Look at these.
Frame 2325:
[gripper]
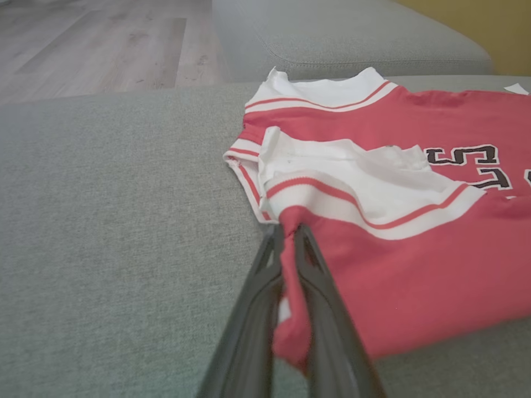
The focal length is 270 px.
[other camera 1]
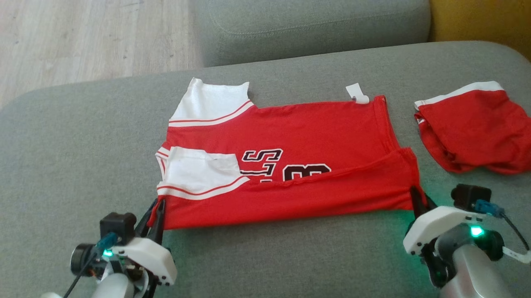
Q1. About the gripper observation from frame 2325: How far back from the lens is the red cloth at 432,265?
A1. around 5 inches

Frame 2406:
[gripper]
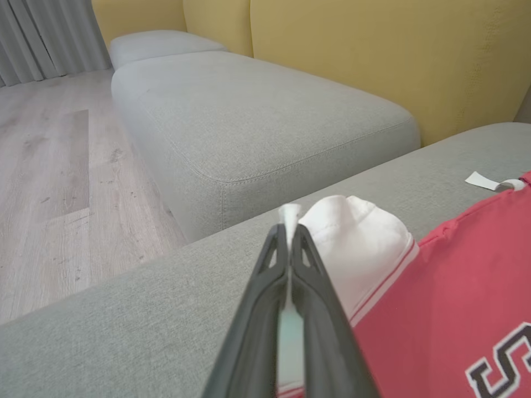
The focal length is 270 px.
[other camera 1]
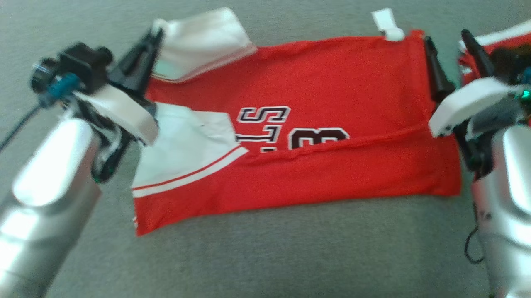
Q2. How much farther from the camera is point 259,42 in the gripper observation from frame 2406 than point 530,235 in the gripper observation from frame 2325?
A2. 46 inches

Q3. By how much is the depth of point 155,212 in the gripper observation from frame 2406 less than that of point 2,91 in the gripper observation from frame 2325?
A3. 8 inches

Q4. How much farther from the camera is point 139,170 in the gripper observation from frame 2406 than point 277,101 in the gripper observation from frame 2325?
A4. 36 inches

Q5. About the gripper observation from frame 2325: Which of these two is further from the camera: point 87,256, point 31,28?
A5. point 31,28

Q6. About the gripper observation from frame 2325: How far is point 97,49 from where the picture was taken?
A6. around 57 inches

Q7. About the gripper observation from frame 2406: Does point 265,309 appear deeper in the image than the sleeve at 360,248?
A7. nope

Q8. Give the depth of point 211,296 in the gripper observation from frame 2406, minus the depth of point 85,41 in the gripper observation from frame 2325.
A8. -53 inches

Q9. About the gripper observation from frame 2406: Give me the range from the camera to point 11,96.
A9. around 89 inches

